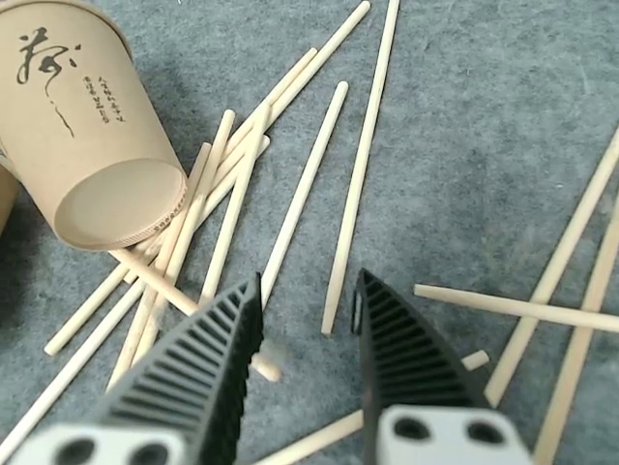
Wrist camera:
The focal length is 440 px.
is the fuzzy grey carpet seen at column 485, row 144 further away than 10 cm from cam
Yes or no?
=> yes
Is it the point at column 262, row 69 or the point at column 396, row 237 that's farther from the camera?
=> the point at column 262, row 69
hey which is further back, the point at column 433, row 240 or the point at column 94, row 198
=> the point at column 433, row 240
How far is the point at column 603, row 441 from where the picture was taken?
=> about 15.0 cm
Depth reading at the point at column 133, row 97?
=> about 17.5 cm
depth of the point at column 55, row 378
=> about 18.3 cm
